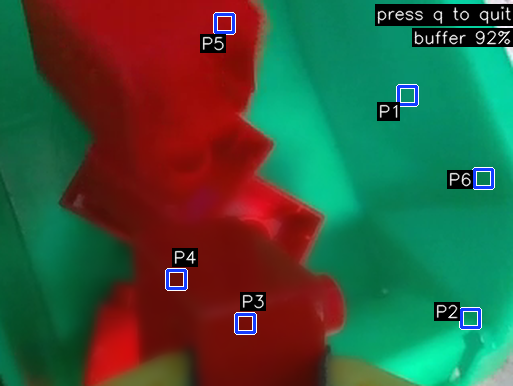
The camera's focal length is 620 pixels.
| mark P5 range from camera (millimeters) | 132 |
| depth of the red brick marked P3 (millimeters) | 83 |
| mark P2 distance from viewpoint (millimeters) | 162 |
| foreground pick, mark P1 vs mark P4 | mark P4 |
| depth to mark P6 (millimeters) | 138 |
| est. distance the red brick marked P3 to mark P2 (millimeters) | 98 |
